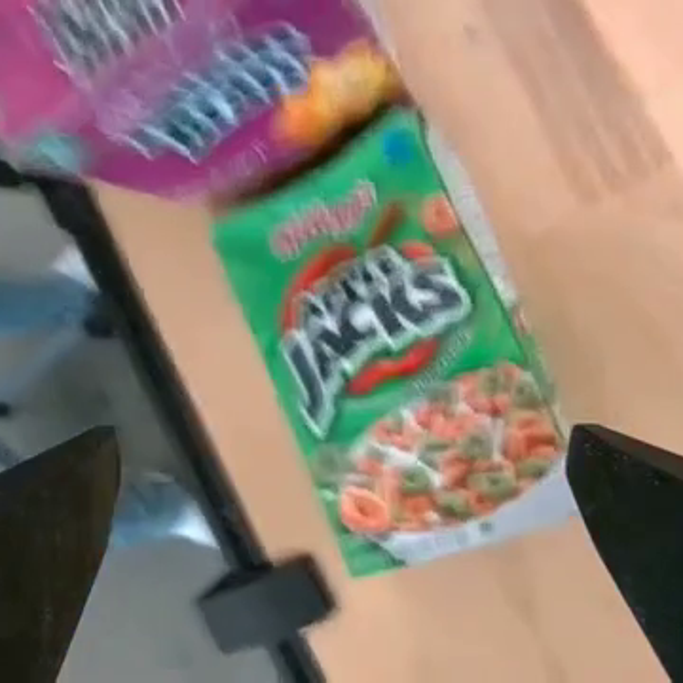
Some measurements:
A ruler laid along the green packet at <401, 361> would read about 11 cm.
The real width of the green packet at <401, 361> is roughly 7 cm.
The distance separating the pink packet at <148, 95> and the green packet at <401, 361> is roughly 9 cm.
